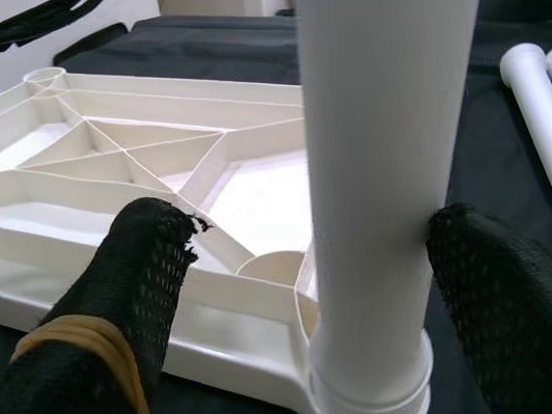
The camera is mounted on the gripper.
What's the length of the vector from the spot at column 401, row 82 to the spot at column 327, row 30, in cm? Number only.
1.7
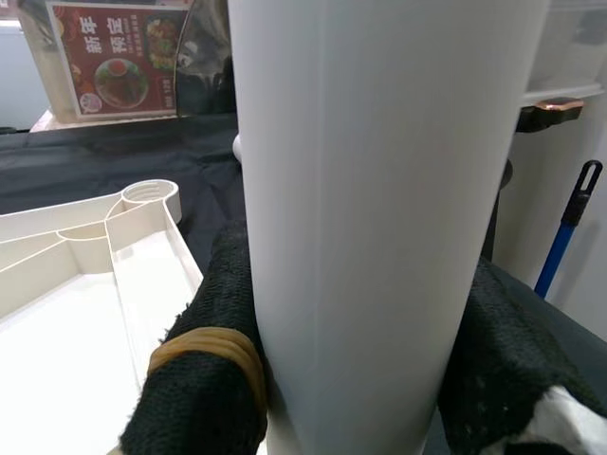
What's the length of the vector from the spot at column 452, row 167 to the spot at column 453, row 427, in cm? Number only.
4.3
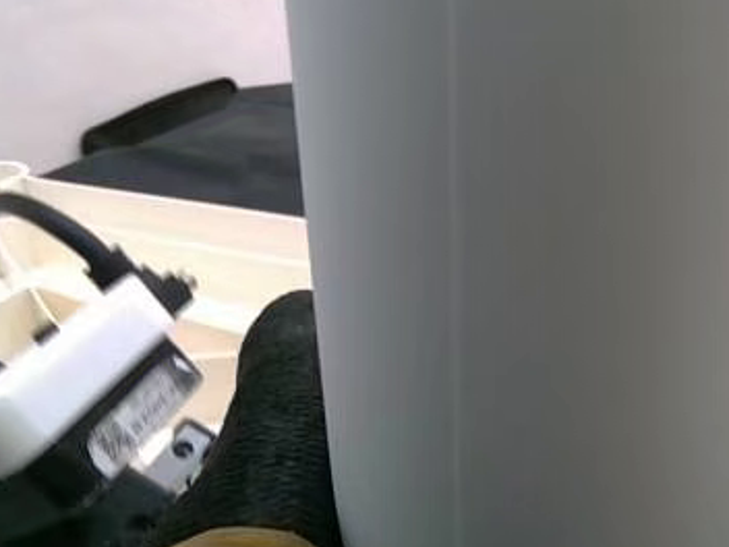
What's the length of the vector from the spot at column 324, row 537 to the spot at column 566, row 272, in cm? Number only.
2.7
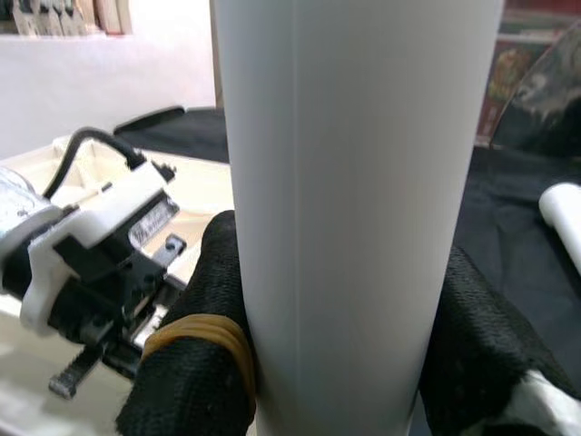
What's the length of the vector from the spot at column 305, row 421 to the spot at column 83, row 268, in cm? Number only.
13.1
